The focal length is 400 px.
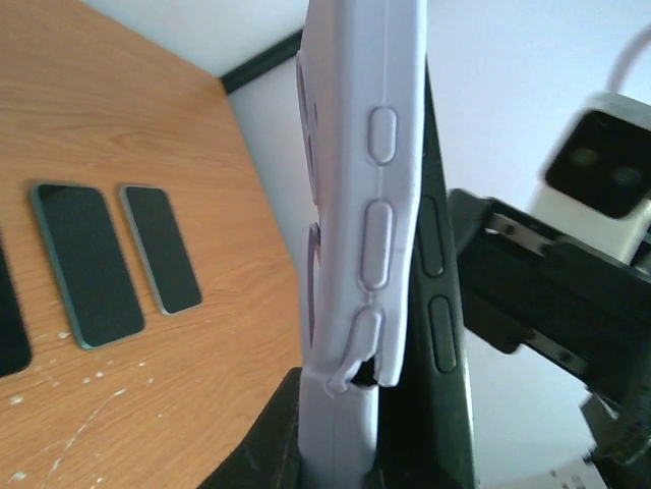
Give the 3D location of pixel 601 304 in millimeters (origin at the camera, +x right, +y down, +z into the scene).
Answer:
(129, 27, 182)

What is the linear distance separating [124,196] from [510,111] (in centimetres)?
63.0

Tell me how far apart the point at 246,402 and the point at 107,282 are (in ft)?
0.754

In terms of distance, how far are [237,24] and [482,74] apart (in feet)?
1.419

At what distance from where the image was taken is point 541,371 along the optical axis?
715 mm

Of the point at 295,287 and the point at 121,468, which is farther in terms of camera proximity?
the point at 295,287

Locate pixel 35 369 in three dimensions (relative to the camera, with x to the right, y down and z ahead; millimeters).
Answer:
(-207, 89, 283)

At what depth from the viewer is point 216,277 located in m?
0.526

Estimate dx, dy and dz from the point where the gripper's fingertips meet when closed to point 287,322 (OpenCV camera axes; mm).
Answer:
(-59, 92, 566)

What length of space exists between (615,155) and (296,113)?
2.274 ft

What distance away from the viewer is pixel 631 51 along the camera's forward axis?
2.075 ft

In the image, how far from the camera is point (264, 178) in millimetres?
829

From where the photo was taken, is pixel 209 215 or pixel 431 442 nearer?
pixel 431 442

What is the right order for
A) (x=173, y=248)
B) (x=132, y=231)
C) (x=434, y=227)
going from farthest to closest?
(x=173, y=248)
(x=132, y=231)
(x=434, y=227)

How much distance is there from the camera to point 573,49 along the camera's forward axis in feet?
2.148

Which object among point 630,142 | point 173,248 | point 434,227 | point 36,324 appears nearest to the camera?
point 434,227

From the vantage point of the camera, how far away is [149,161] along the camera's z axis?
1.605ft

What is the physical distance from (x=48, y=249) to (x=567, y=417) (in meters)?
0.827

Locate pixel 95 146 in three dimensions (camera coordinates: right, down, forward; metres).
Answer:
(-0.239, -0.105, 0.416)

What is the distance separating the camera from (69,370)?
305 mm

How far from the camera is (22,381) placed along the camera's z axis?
0.896ft

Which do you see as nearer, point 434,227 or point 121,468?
point 434,227

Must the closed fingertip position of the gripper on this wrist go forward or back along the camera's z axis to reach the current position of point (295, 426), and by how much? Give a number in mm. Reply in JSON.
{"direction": "back", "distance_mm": 30}

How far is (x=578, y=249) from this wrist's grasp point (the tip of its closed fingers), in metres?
0.151

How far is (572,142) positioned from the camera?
176 millimetres

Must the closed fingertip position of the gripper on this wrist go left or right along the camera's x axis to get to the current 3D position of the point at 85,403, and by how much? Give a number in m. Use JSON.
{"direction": "left", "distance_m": 0.185}

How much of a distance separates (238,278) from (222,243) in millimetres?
55
